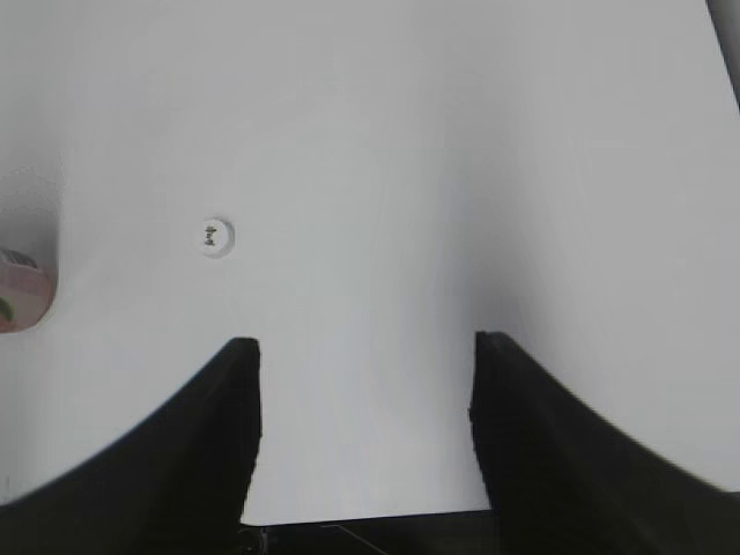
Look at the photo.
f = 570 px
1. Give me the depth of the spot at <698, 50>. Measure in inches.
About 16.7 inches
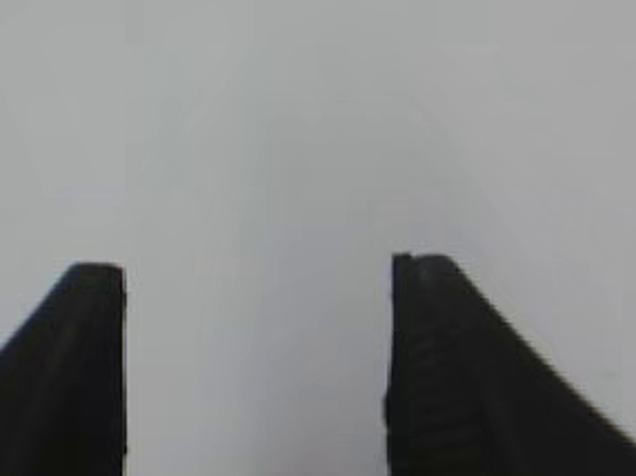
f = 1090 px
2. Give me the depth of the spot at <283, 152>. Measure in inches.
About 16.0 inches
